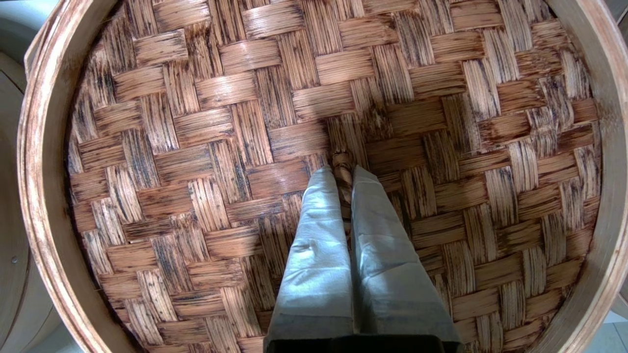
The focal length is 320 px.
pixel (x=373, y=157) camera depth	14.8 cm
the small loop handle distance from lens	14.4 cm
